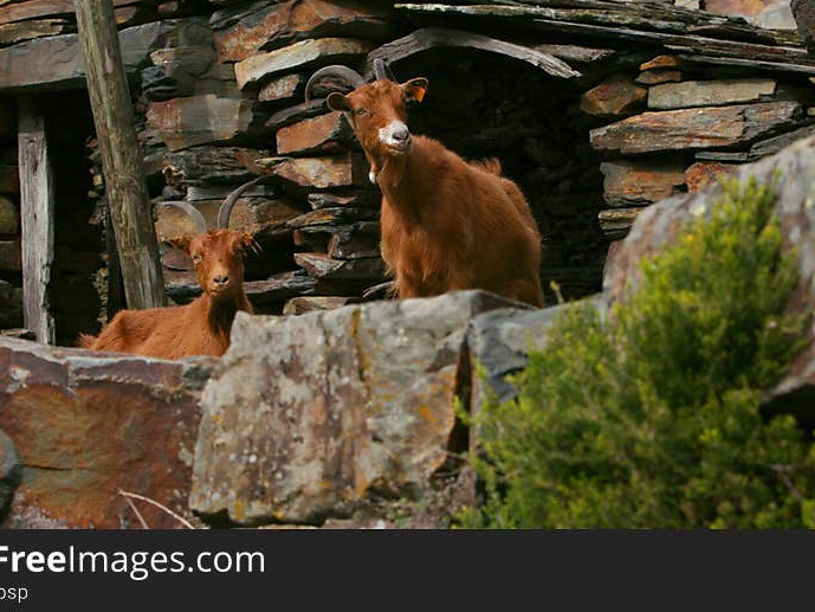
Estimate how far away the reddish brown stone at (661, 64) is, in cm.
1203.9
